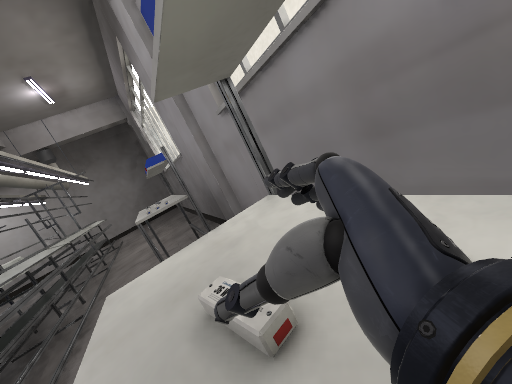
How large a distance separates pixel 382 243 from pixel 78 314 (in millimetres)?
4520

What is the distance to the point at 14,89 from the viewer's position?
192.59 inches

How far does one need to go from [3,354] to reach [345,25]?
3.314m

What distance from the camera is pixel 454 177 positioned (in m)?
0.767

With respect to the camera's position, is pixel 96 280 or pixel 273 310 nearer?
pixel 273 310

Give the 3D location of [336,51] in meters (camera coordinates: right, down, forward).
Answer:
(0.308, -0.537, 0.881)

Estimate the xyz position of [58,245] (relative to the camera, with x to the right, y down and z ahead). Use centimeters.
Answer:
(-309.6, 83.9, 361.4)

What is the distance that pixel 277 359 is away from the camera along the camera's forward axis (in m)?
0.218

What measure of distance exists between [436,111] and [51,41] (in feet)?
19.734

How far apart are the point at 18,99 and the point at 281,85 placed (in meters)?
7.048

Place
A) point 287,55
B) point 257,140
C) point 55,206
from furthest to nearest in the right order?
point 55,206, point 287,55, point 257,140

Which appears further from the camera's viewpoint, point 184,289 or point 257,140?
point 257,140

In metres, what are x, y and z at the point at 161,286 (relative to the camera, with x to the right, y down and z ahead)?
(-0.207, 0.207, 0.505)

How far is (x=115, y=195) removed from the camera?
9.289 metres

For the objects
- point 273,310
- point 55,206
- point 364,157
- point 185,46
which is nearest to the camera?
point 273,310

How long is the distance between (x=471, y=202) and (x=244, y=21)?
0.476 m

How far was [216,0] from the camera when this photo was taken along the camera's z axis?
34.5 cm

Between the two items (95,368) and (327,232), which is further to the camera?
(95,368)

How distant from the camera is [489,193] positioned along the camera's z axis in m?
0.710

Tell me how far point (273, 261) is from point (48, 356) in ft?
12.382

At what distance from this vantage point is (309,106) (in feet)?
3.692

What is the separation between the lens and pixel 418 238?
0.249 feet

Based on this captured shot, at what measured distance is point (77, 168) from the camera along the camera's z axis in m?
8.763
